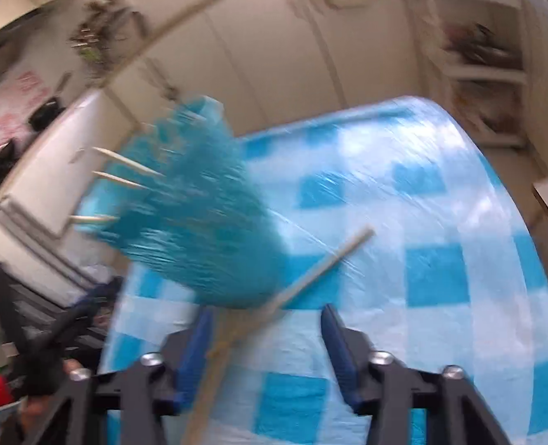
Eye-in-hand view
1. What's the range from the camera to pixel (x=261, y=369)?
17.8 centimetres
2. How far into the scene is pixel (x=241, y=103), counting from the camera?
107.5 centimetres
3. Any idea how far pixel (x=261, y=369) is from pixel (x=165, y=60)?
121.8 centimetres
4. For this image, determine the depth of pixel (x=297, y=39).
77.3 centimetres
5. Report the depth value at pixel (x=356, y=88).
89.0 centimetres
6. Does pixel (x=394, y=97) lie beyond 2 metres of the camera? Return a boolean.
false
